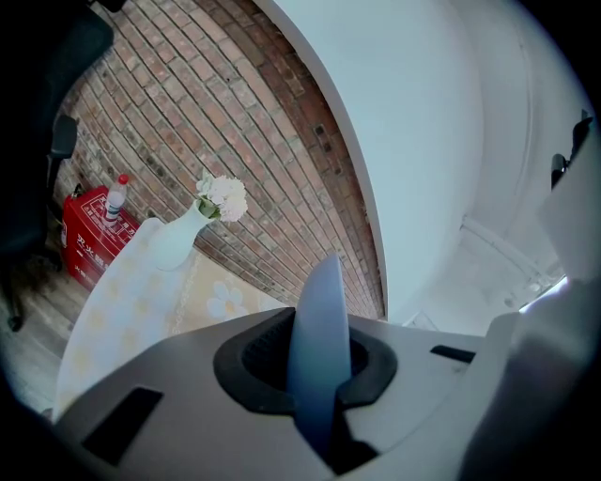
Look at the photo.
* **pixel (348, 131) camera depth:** 45 cm
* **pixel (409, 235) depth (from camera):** 90 cm
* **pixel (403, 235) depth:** 87 cm
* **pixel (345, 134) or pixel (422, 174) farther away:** pixel (422, 174)
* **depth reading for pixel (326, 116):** 48 cm
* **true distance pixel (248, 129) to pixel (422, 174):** 90 cm
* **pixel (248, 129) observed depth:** 43 cm
